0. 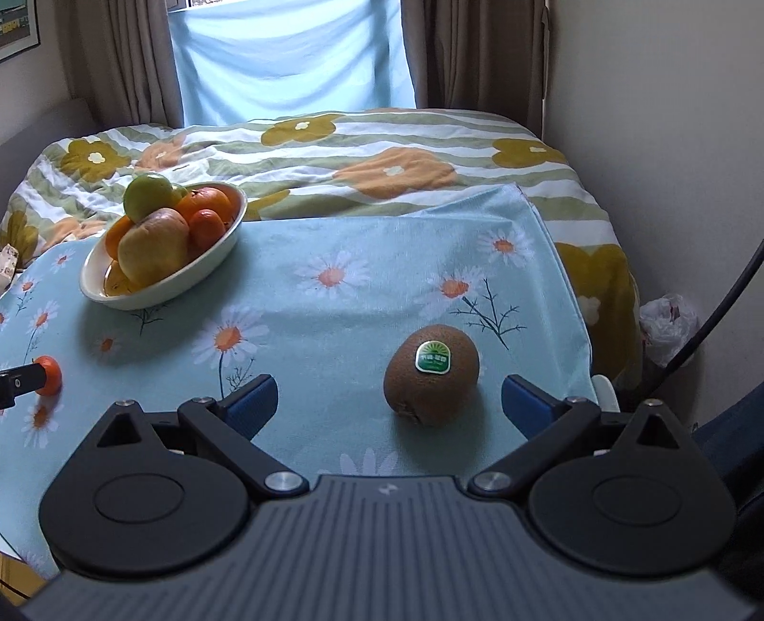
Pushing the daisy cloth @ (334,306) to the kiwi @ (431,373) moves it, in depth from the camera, closer
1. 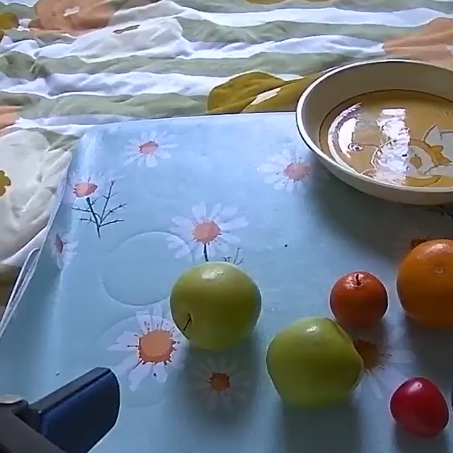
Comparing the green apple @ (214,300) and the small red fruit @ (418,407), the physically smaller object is the small red fruit.
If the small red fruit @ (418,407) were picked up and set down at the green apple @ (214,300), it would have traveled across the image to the left.
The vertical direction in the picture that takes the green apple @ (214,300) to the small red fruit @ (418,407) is down.
